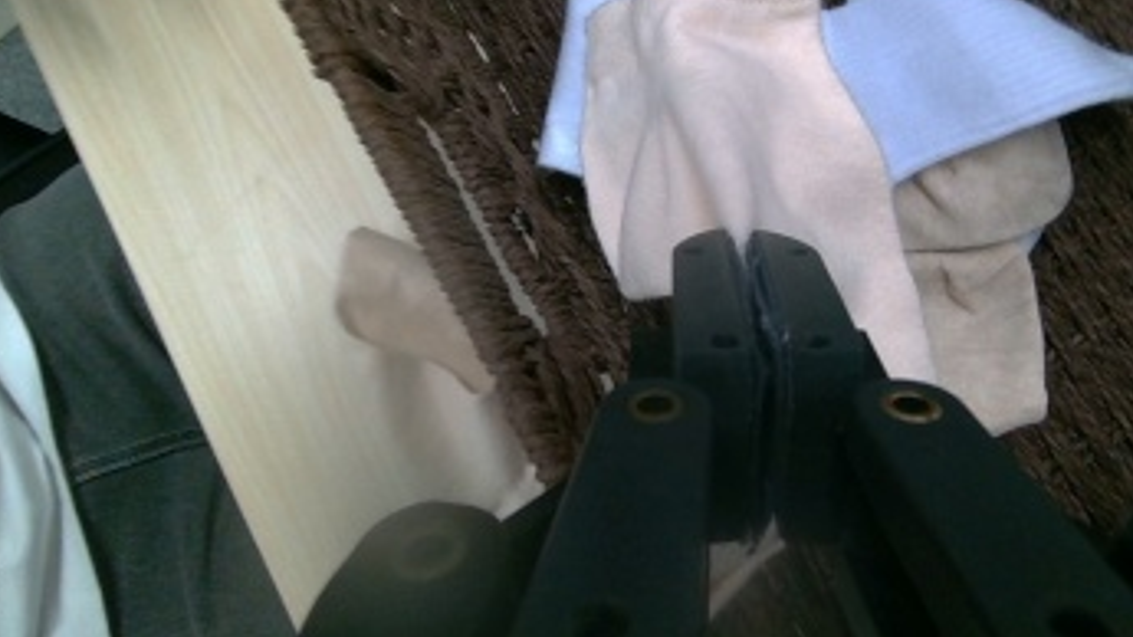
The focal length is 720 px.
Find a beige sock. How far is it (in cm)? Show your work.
Pixel: (986, 195)
Edge pixels: (973, 153), (1043, 416)
Size in pixels = sqrt((1043 - 973)^2 + (416 - 153)^2) = 272 px
True size ≈ 8.2 cm
Distance from the camera = focal length * true size / size in pixels = 720 * 8.2 / 272 = 21.7 cm
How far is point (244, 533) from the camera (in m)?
0.370
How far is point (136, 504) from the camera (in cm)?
36.9
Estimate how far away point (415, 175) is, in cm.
16.9
